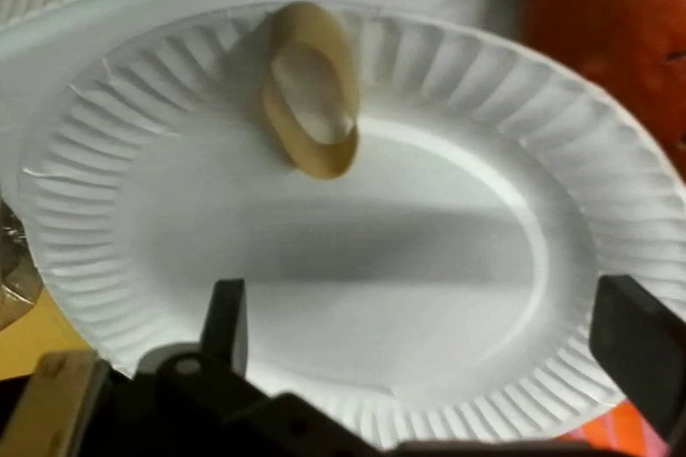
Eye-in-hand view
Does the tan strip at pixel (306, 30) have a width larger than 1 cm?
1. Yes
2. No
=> 1
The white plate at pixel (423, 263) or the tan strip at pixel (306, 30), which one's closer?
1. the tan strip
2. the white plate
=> 1
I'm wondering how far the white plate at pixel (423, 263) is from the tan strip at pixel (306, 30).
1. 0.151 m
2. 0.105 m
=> 2
